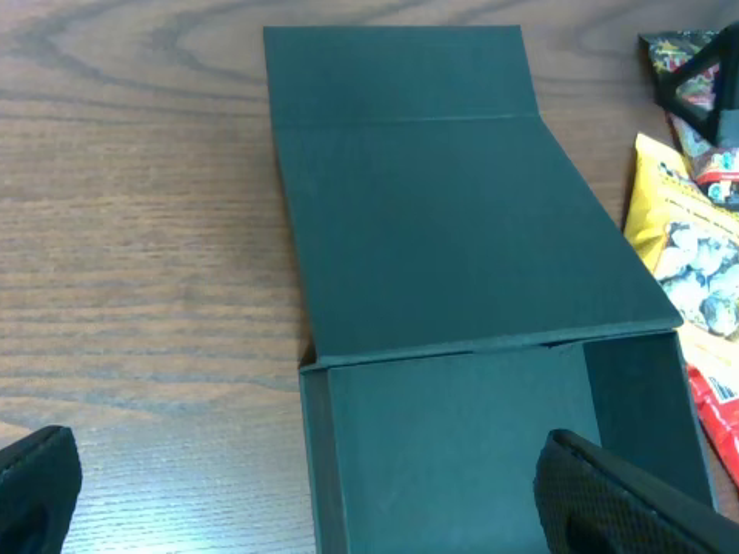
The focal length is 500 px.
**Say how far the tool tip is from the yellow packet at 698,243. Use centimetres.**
36.0 centimetres

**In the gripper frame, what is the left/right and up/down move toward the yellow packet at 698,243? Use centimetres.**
right by 26.4 centimetres, down by 5.4 centimetres

